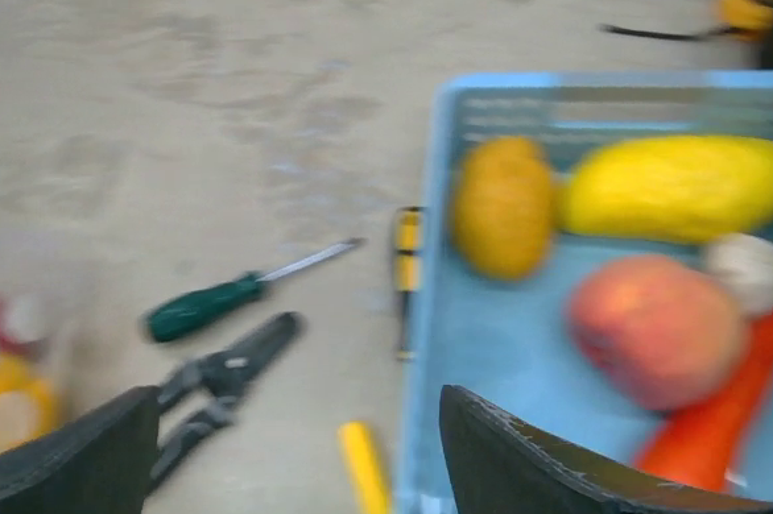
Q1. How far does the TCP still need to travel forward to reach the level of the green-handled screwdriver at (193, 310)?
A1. 17.7 centimetres

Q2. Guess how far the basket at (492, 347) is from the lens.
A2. 34.9 centimetres

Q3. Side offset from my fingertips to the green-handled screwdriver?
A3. left by 7.1 centimetres

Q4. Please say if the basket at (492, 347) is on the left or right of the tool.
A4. right

